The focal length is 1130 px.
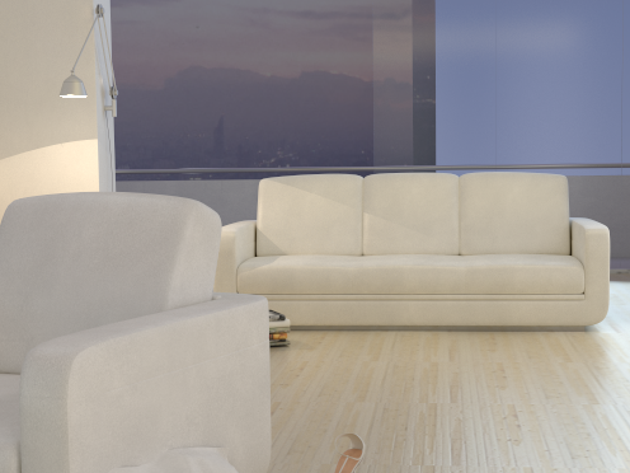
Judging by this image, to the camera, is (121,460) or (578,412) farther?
(578,412)

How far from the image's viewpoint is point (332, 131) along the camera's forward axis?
15494 mm

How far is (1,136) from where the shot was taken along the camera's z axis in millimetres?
6937

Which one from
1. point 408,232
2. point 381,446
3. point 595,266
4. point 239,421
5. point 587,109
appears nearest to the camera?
point 239,421

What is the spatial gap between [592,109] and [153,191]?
412 centimetres

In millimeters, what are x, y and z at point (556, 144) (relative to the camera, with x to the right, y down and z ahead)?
(1954, -742, 9107)

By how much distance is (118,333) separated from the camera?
2394mm

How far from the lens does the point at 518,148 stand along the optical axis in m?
9.14

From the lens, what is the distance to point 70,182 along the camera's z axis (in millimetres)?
6907

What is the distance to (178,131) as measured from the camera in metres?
14.2

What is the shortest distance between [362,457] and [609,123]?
6424mm

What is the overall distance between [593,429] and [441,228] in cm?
289

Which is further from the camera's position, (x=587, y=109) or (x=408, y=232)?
(x=587, y=109)

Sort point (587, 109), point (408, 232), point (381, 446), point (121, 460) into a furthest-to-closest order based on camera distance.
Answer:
1. point (587, 109)
2. point (408, 232)
3. point (381, 446)
4. point (121, 460)

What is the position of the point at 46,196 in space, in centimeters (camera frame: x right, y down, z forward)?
(-74, -11, 310)

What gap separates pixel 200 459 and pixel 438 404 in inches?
74.1

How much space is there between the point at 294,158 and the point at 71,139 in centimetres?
838

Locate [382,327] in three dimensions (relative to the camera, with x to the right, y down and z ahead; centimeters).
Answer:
(38, 50, 620)

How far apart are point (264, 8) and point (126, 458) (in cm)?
1289

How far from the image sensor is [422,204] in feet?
22.0

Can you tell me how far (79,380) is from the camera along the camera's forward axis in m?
2.25

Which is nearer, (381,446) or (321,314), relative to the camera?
(381,446)

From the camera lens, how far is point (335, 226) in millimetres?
6733
